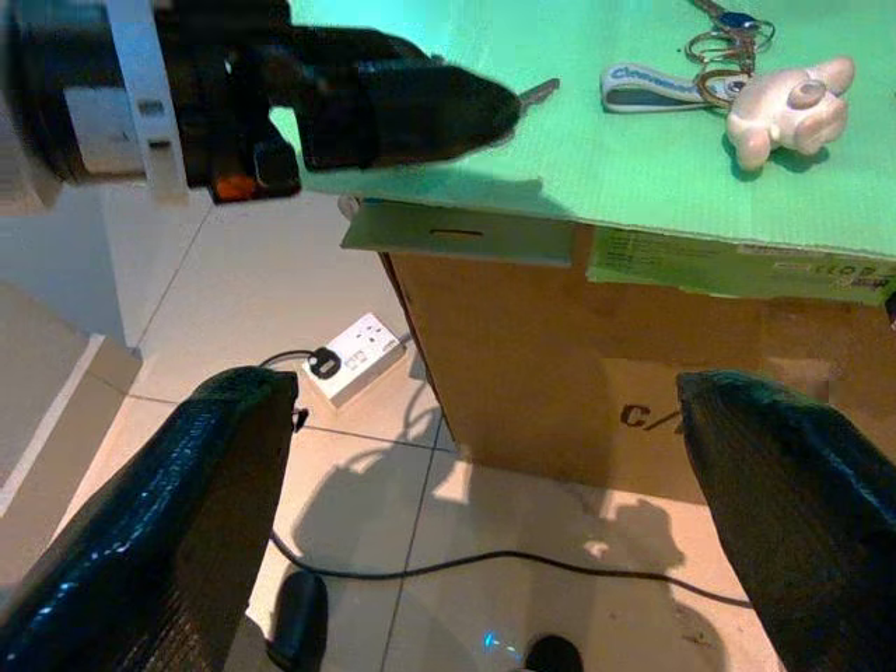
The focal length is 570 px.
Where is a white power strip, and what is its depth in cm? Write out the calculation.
Location: (356, 350)
Endpoints: (317, 389), (388, 330)
Span in pixels = sqrt((388 - 317)^2 + (389 - 330)^2) = 92 px
Actual span: about 13.4 cm
Depth = focal length * actual span / span in pixels = 570 * 13.4 / 92 = 83.0 cm
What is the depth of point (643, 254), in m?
0.25
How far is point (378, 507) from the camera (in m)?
0.75
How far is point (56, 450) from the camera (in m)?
0.79
